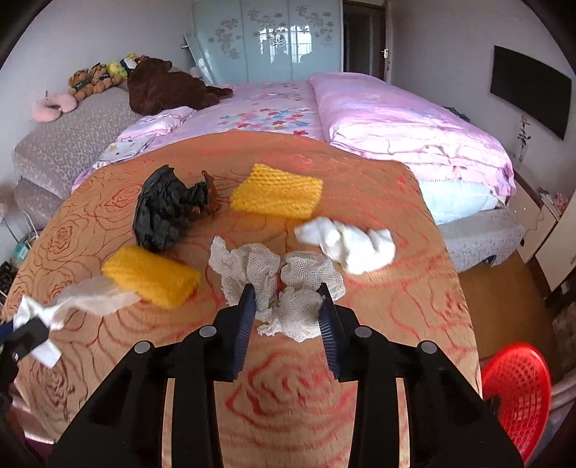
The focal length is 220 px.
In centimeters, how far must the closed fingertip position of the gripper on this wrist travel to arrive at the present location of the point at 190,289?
7.0

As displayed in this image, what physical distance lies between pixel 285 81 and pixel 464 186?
2.01m

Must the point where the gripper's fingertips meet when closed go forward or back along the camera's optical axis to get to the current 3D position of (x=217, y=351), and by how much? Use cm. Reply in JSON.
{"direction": "back", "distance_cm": 6.0}

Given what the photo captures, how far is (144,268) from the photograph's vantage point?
0.14 metres

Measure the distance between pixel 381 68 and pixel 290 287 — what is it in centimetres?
394.5

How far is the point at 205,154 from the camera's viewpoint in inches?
12.76

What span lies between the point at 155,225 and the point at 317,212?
0.15 m

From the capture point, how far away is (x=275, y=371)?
0.384 ft

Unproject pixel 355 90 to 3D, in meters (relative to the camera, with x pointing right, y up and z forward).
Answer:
(0.299, 0.627, 0.768)

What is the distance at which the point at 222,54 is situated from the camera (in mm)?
2419

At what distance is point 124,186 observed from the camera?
272 mm

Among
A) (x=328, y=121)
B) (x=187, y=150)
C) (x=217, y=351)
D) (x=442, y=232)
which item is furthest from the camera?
(x=442, y=232)

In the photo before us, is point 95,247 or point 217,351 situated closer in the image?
point 217,351

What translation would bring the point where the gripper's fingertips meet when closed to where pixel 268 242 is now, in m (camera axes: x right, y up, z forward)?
(-0.016, 0.032, 0.059)

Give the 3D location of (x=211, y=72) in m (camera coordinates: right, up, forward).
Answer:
(-1.172, 2.586, 2.624)

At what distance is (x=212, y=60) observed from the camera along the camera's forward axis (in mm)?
2479

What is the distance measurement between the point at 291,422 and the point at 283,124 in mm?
877

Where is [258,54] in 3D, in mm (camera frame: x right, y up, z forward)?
(-413, 2732, 2477)

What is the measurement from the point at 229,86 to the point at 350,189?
2.13 meters

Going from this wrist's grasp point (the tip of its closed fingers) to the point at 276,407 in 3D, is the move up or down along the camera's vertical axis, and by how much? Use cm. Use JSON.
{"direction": "down", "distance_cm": 6.2}

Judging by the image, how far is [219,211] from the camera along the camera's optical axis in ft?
0.71

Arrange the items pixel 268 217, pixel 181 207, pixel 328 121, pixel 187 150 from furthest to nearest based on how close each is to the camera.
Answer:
pixel 328 121, pixel 187 150, pixel 268 217, pixel 181 207

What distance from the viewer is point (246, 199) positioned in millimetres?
200

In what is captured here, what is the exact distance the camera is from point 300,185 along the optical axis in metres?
0.21

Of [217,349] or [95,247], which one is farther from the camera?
[95,247]

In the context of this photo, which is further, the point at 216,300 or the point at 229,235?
the point at 229,235

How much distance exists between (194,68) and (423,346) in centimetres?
308.0
